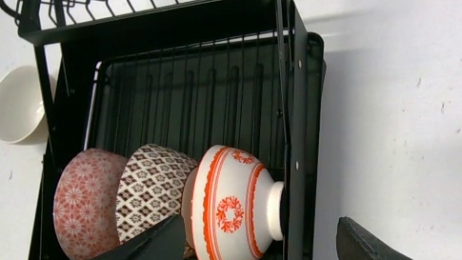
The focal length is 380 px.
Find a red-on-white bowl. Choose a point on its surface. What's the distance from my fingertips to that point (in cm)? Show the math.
Where the fingertips would meet: at (258, 225), depth: about 14.9 cm
Red-on-white bowl: at (235, 219), depth: about 28.2 cm
Ahead = object depth - fingertip depth = 28.2 - 14.9 = 13.3 cm
Right of the fingertips: about -2.1 cm
Down from the fingertips: about 1.2 cm
Straight-line distance = sqrt(ahead^2 + right^2 + down^2) = sqrt(13.3^2 + (-2.1)^2 + 1.2^2) = 13.5 cm
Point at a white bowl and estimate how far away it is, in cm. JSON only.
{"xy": [17, 113], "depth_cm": 54.4}
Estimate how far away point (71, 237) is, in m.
0.323
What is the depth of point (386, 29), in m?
0.414
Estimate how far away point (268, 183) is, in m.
0.310
